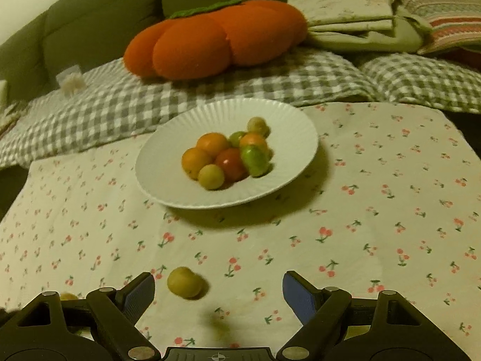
The longer of the orange pumpkin cushion at (251, 33) and the green fruit at (254, 159) in real life is the orange pumpkin cushion.
Carrying the pale yellow fruit at (184, 283) to the white ribbed plate at (294, 138) means a horizontal move to the right in the frame.
Toward the pale yellow fruit at (184, 283), the green fruit at (254, 159) must move in the image in this vertical direction: down.
Pushing the pale yellow fruit at (184, 283) to the orange pumpkin cushion at (251, 33) moves it, in depth from the camera, farther
